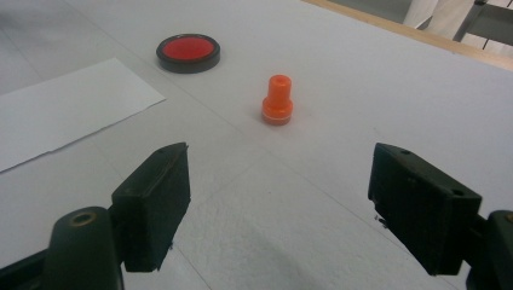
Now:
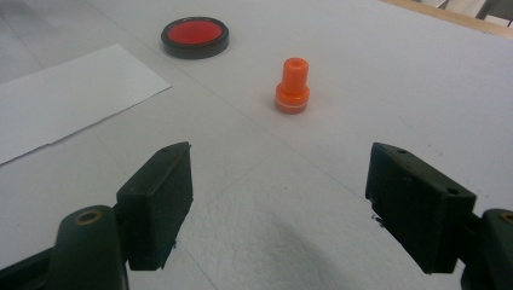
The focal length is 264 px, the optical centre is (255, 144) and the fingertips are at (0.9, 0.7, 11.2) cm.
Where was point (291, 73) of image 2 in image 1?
[275, 88]
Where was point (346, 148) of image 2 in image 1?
[326, 156]
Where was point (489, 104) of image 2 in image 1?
[454, 118]
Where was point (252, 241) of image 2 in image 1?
[238, 240]
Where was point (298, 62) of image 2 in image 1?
[282, 78]
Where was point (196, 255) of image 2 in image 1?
[187, 253]
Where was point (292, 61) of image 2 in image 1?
[276, 77]
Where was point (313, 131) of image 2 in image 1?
[296, 141]
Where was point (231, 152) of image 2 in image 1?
[220, 160]
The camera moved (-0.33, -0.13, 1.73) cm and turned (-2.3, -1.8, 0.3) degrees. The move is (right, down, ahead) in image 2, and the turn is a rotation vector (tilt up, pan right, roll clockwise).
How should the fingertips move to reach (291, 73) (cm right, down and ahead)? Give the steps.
Match in image 1: (275, 88)
Lens distortion: small
Corrected for the turn = (275, 88) rotated by (2.3, 1.8, -0.3) degrees = (283, 77)
Shift in x = 283 − 291 = -8 px, too small to triangulate
Depth ≈ 18.6 cm
Right of the camera = (x − centre x) × depth ÷ focal length = (291 − 255) × 18.6 ÷ 264 = 2.5 cm
Down from the camera = (y − centre y) × depth ÷ focal length = (73 − 144) × 18.6 ÷ 264 = -5.0 cm
From the fingertips = (right, down, depth) − fingertips = (2.5, -5.0, 18.6) − (0.9, 0.7, 11.2) = (1.6, -5.7, 7.4) cm
Would the fingertips close on that exact spot? no
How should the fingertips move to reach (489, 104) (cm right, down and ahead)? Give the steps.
Match in image 1: (454, 118)
Lens distortion: small
Corrected for the turn = (454, 118) rotated by (2.3, 1.8, -0.3) degrees = (468, 105)
Shift in x = 468 − 489 = -21 px
Pixels from centre = 468 − 255 = 213 px
Depth = (focal length × move right − pixels from centre × move ahead) ÷ shift = (264 × (-0.33) − 213 × 1.73) ÷ (-21) = (-87.12 − 368.49) ÷ (-21) = -455.61 ÷ (-21) = 21.7 cm
Right of the camera ≈ 19.4 cm
Down from the camera ≈ -3.3 cm
From the fingertips = (right, down, depth) − fingertips = (19.4, -3.3, 21.7) − (0.9, 0.7, 11.2) = (18.5, -4.0, 10.5) cm
Would the fingertips close on that exact spot? no
